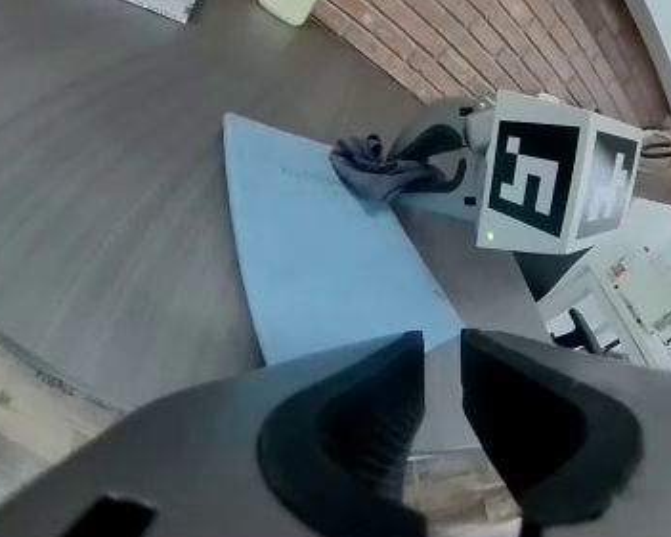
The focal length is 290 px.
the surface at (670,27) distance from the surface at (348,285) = 104.6 cm
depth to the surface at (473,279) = 30.3 cm
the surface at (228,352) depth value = 14.8 cm
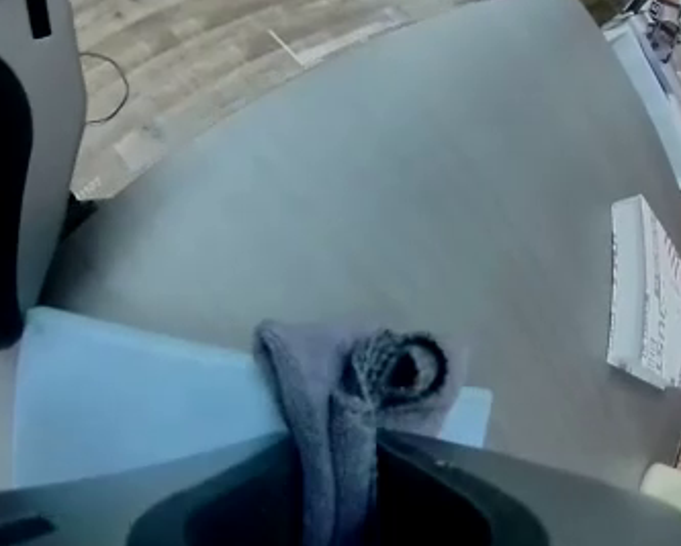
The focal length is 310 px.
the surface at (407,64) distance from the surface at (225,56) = 103.6 cm
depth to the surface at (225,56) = 89.6 cm
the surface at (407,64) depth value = 17.5 cm
